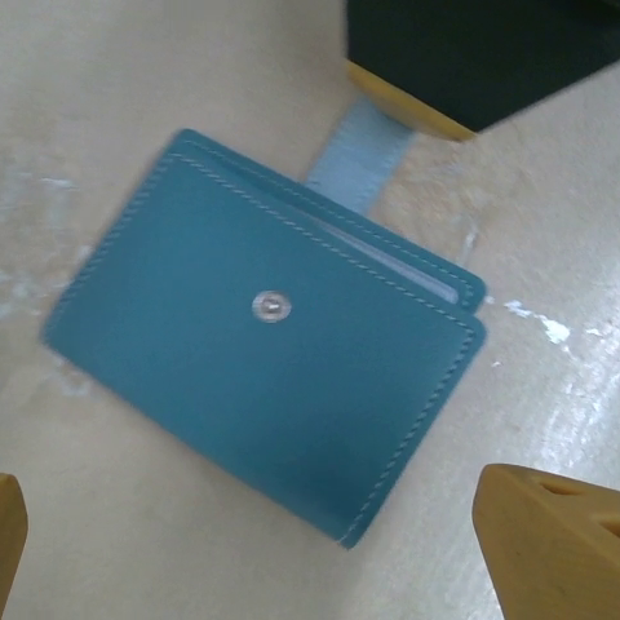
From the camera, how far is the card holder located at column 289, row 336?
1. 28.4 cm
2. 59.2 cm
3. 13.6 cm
3
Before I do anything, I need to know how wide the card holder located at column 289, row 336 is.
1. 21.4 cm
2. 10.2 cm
2
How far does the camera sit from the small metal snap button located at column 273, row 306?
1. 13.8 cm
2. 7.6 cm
1
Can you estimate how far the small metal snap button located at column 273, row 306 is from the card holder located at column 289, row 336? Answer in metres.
0.009 m
